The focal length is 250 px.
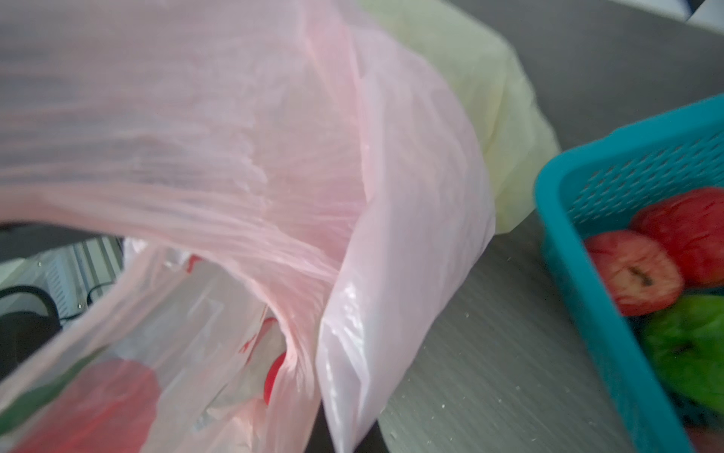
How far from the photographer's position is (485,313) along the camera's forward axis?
25.4 centimetres

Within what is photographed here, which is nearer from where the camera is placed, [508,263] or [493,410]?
[493,410]

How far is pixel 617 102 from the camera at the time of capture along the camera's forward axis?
27.8 cm

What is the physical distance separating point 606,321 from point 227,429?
0.275 meters

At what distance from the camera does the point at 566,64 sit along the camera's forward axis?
308mm

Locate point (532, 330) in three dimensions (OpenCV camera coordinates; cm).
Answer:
(17.1, 9.0, 23.9)

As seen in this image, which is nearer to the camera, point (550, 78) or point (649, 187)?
point (649, 187)

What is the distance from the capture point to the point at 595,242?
19.8 centimetres

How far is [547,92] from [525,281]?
217 millimetres

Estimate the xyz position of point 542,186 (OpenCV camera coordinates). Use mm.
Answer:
(128, -26, 169)

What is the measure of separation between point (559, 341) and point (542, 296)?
0.124ft

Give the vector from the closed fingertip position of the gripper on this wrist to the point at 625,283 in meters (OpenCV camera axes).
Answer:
(0.195, -0.014, 0.085)

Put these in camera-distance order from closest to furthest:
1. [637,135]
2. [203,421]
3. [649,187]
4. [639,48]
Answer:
[203,421], [637,135], [649,187], [639,48]

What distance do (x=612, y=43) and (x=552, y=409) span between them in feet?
1.261

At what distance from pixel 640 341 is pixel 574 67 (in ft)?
0.933

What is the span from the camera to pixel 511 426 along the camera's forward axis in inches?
3.26

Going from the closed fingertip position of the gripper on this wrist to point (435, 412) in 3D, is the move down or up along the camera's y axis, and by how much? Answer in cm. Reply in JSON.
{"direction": "down", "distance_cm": 11.3}

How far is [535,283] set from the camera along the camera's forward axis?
0.815 feet

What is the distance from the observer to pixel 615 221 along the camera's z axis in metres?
0.237

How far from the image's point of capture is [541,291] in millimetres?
245

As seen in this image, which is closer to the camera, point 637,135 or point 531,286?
point 637,135

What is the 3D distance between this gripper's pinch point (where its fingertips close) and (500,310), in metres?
0.216

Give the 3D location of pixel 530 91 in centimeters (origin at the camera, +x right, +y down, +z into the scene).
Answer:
(22.0, -15.6, 31.0)

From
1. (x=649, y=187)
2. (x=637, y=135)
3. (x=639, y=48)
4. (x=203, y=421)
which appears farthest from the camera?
(x=639, y=48)

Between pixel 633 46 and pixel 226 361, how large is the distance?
535mm

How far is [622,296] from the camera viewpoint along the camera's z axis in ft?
0.594

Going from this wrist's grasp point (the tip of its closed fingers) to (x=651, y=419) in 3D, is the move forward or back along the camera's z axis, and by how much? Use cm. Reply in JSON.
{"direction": "forward", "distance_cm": 3.4}
